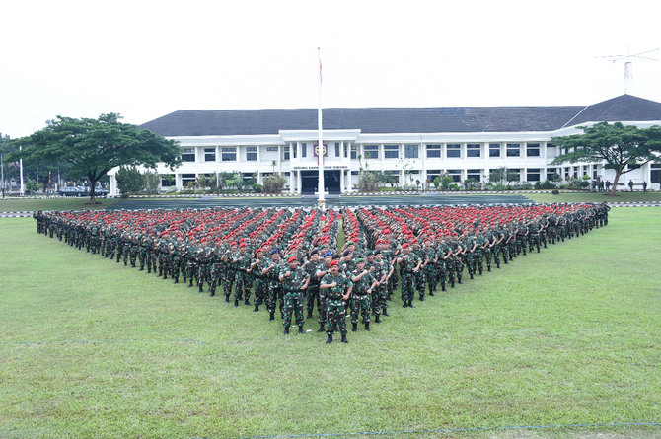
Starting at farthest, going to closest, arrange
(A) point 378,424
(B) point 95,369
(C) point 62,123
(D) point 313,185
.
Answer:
(D) point 313,185, (C) point 62,123, (B) point 95,369, (A) point 378,424

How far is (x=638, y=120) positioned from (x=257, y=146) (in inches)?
1420

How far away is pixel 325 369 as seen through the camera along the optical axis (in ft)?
24.6

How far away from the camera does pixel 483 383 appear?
697cm

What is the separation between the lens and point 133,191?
48.4 metres

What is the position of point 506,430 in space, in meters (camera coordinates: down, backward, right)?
(2.26, -5.80, 1.89)

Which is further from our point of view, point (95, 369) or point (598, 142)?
point (598, 142)

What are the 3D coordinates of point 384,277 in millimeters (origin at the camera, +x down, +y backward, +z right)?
(1063, -9875, 982)

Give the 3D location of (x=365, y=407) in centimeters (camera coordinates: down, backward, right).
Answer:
(221, -634, 41)

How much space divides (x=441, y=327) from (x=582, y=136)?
1522 inches

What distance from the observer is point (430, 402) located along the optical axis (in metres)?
6.46

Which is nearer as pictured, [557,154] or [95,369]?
[95,369]

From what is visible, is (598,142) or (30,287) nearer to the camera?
(30,287)

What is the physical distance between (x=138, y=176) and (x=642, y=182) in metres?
45.6

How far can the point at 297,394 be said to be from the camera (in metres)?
6.72

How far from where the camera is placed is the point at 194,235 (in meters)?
14.4

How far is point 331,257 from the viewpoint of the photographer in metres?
9.70

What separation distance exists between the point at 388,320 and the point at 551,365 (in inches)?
125

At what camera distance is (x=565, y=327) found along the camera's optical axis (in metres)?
9.32

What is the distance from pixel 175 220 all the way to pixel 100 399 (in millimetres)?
14250

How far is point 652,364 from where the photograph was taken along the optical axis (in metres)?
7.50

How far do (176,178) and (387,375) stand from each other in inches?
2017

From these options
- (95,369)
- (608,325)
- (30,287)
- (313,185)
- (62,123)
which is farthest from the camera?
(313,185)
